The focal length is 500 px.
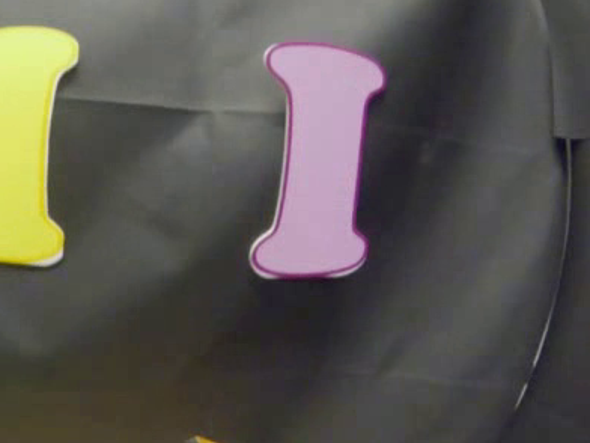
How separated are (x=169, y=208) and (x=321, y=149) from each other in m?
0.195

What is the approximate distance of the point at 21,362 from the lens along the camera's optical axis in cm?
46.7

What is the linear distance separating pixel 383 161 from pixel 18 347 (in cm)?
51.1

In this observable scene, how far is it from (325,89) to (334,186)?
13.0 cm

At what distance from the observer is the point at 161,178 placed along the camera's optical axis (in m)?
0.512

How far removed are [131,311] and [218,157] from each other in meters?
0.218

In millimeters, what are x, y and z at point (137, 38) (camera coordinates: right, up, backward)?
(-167, 248, -518)

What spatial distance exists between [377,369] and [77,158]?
508mm

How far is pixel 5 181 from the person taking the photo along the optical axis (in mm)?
448

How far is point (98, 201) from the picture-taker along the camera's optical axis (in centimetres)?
48.9

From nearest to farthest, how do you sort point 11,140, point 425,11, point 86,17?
point 11,140
point 86,17
point 425,11

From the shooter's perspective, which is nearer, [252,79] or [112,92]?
[112,92]

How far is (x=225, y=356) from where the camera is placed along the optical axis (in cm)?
57.8

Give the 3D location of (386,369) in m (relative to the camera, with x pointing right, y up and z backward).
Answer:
(0.147, -0.227, -0.663)

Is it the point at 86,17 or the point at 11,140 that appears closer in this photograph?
the point at 11,140

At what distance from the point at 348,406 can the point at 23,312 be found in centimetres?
47.0

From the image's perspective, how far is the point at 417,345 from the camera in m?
0.670

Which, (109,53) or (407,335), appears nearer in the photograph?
(109,53)

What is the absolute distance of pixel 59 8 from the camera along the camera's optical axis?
1.586ft

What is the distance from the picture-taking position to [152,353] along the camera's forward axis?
53.5 centimetres

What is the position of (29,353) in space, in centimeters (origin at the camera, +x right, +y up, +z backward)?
(-29.0, -17.5, -46.9)

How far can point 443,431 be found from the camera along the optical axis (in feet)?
2.181

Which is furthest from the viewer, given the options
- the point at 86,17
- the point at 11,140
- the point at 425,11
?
the point at 425,11
